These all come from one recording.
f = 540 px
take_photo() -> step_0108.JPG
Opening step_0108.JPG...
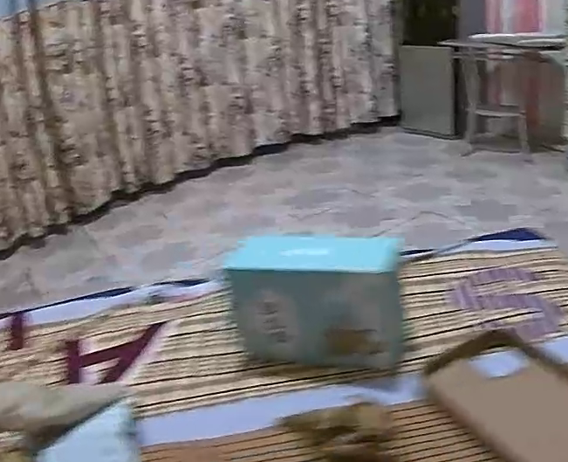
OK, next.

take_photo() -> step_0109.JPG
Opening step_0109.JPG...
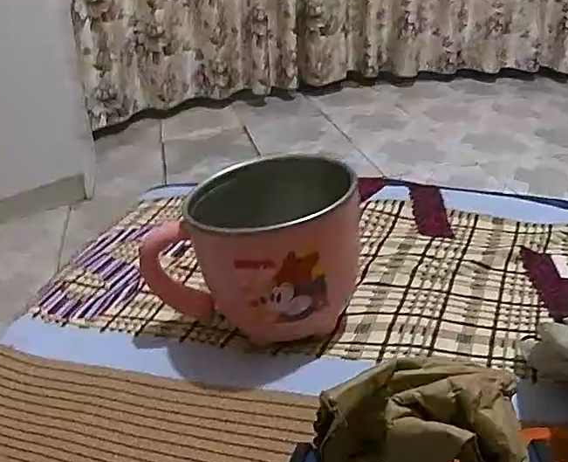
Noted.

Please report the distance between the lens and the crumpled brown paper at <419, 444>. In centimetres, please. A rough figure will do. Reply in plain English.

The photo places the crumpled brown paper at <419, 444> at a depth of 11 centimeters.

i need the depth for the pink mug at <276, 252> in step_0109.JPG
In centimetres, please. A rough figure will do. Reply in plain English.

The pink mug at <276, 252> in step_0109.JPG has a depth from the camera of 21 centimeters.

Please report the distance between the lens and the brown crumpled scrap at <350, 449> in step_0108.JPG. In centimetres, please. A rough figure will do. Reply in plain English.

The distance from the camera to the brown crumpled scrap at <350, 449> in step_0108.JPG is 22 centimeters.

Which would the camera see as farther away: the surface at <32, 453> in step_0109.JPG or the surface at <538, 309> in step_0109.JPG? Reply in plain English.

Comparing how far the surface at <32, 453> in step_0109.JPG and the surface at <538, 309> in step_0109.JPG are from the camera, the farther is the surface at <538, 309> in step_0109.JPG.

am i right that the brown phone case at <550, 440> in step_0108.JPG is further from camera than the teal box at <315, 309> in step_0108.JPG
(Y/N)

N

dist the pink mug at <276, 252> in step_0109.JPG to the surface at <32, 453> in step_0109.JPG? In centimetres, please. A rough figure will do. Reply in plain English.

distance from the pink mug at <276, 252> in step_0109.JPG to the surface at <32, 453> in step_0109.JPG is roughly 14 centimeters

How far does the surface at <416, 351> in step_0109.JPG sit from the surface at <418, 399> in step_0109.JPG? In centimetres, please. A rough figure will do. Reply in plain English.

The distance of the surface at <418, 399> in step_0109.JPG from the surface at <416, 351> in step_0109.JPG is about 12 centimeters.

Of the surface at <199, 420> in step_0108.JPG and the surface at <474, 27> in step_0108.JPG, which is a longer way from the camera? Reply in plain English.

Comparing how far the surface at <199, 420> in step_0108.JPG and the surface at <474, 27> in step_0108.JPG are from the camera, the farther is the surface at <474, 27> in step_0108.JPG.

